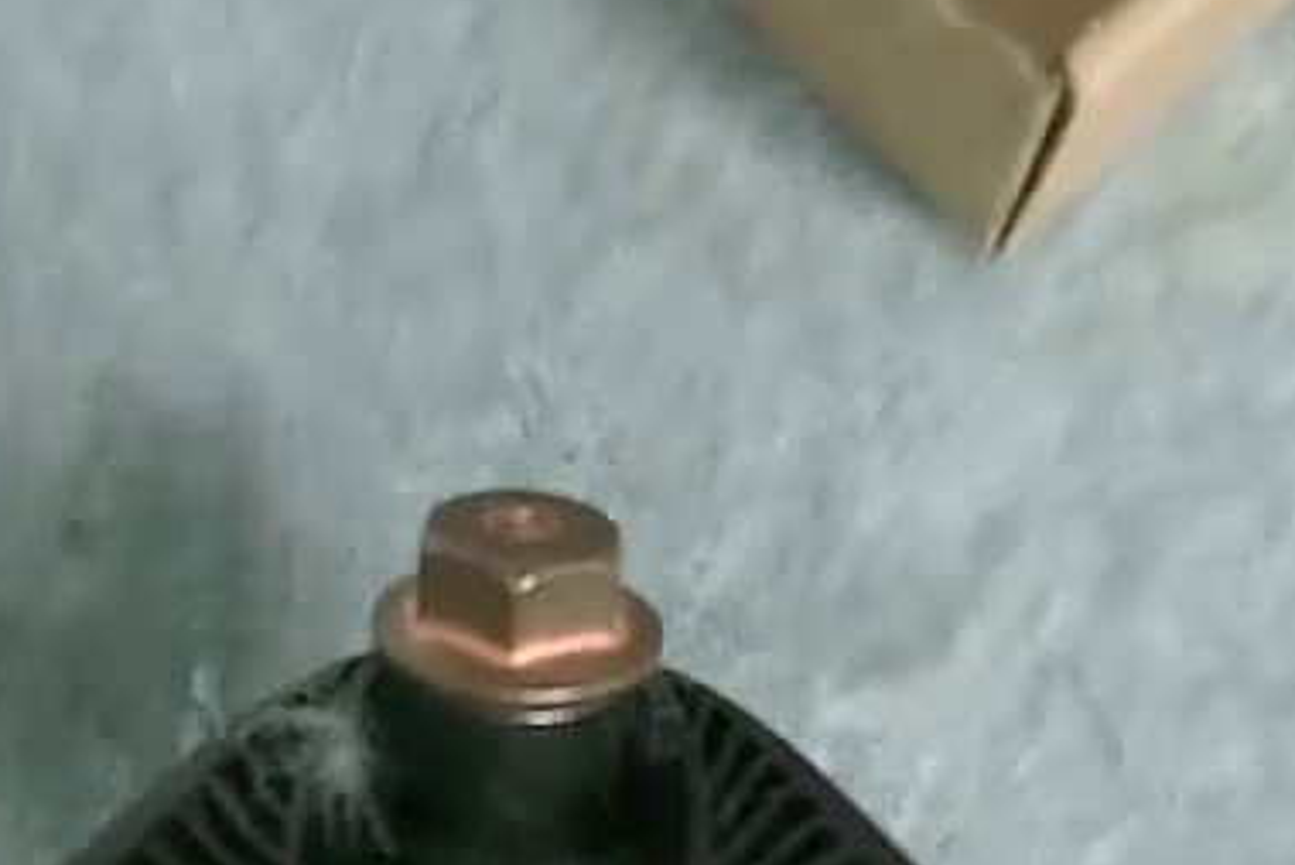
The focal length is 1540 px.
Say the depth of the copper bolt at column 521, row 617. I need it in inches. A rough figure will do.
Seen from the camera, the copper bolt at column 521, row 617 lies at a depth of 4 in.
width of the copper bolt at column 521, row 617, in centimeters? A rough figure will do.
The copper bolt at column 521, row 617 is approximately 2 cm in width.
